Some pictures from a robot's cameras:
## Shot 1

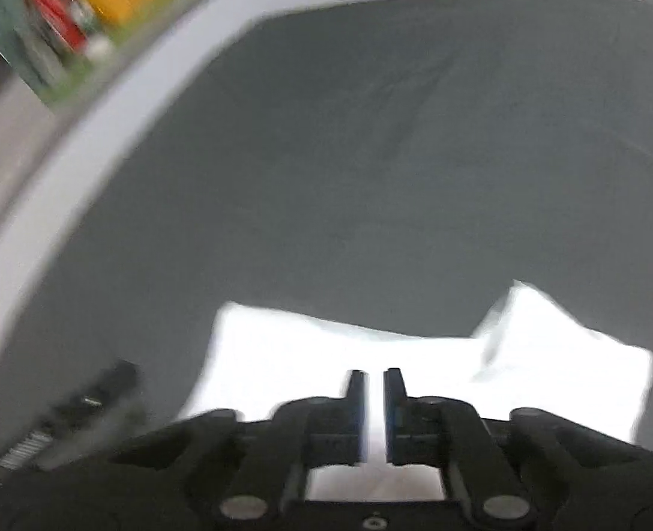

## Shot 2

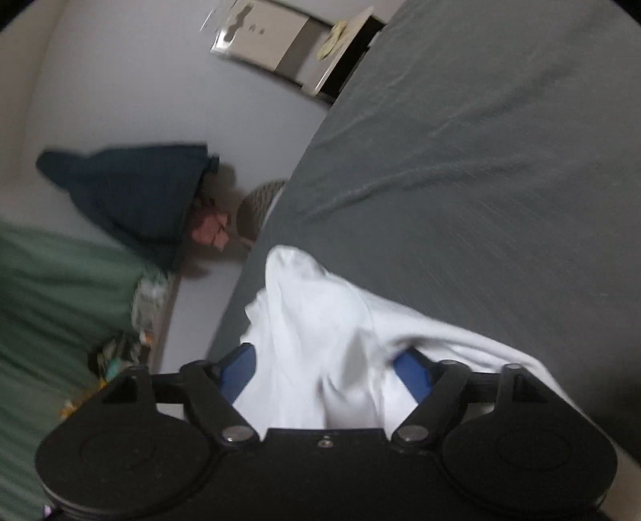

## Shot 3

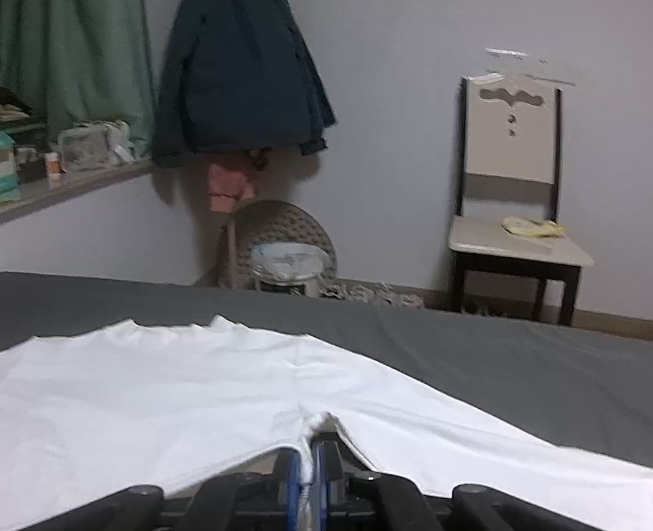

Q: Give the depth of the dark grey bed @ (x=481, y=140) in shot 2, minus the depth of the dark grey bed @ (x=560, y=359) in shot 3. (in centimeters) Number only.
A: -46.7
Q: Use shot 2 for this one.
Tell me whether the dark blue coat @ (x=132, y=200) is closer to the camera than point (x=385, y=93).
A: No.
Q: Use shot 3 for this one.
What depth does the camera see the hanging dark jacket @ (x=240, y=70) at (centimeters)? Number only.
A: 139.1
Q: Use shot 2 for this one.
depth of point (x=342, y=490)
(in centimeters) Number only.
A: 4.3
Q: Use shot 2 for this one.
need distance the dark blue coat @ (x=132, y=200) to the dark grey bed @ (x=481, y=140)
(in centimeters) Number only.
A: 131.5
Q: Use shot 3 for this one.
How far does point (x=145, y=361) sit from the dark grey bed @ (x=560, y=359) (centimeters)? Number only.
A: 57.0
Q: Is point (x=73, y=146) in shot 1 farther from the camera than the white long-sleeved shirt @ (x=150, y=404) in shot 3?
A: Yes.
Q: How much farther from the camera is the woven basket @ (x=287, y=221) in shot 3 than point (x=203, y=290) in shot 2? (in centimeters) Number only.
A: 52.0
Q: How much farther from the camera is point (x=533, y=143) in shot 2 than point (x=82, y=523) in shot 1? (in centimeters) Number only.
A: 5.5
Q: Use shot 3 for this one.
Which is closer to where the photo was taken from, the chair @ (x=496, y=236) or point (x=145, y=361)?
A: point (x=145, y=361)
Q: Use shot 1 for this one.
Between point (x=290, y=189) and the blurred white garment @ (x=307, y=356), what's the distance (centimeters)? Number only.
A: 20.0
